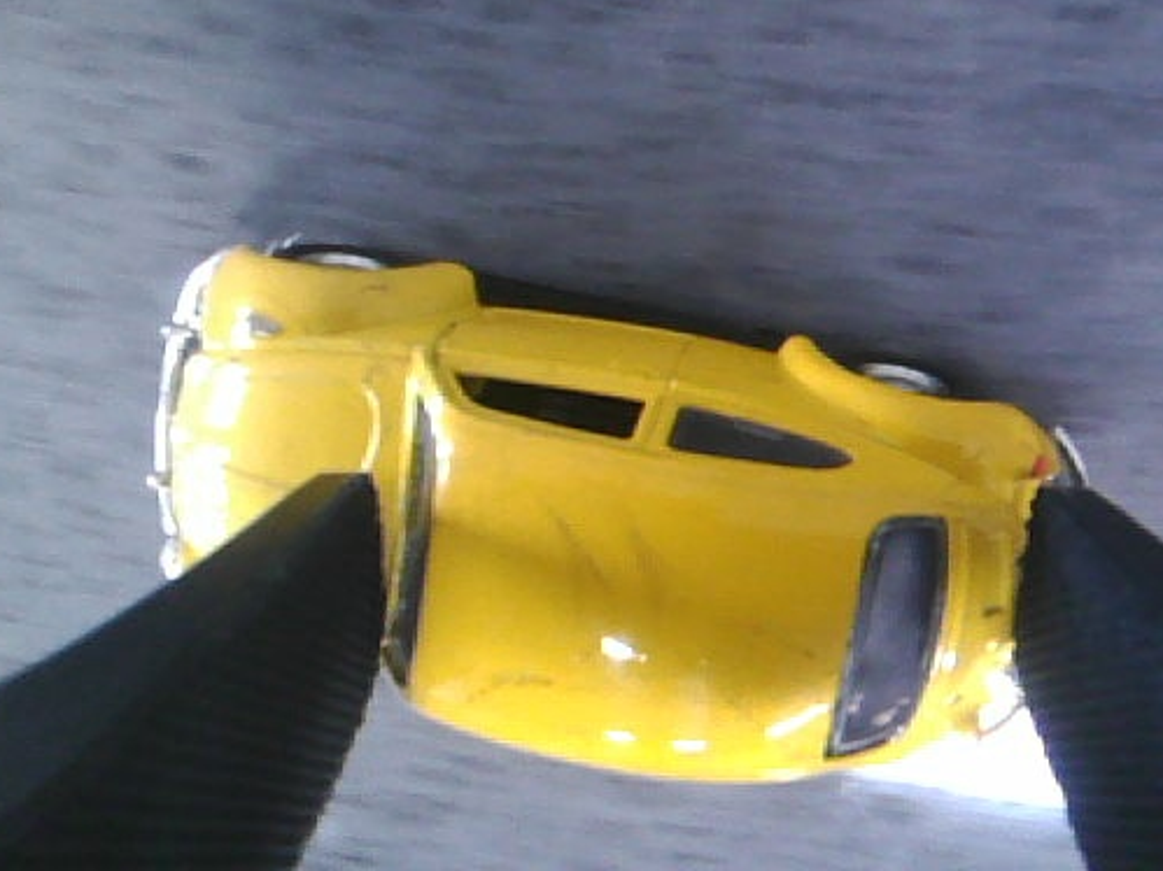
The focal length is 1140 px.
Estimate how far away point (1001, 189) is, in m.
0.141
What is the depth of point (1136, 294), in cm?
14.2
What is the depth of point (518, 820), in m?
0.166
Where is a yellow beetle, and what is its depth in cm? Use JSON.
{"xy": [686, 555], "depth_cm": 11.1}
